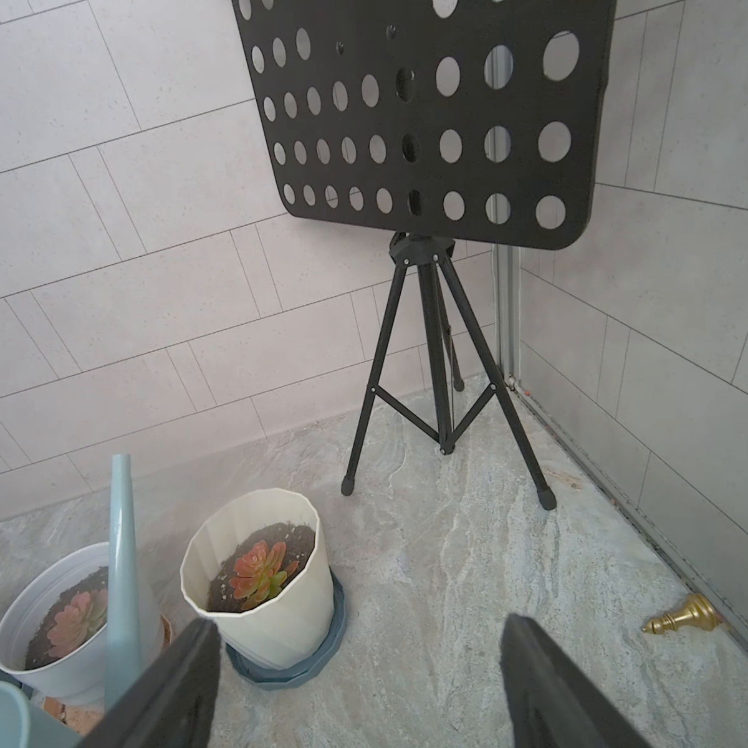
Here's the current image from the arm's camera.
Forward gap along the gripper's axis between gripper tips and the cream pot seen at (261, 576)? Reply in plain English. Counting only the direction the gripper points, the cream pot seen at (261, 576) is ahead of the jaw tips by 24.2 cm.
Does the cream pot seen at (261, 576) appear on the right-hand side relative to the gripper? No.
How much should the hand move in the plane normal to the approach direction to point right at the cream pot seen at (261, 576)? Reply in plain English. The alignment correction needed for the cream pot seen at (261, 576) in the gripper frame is 10.1 cm to the left and 25.5 cm down.
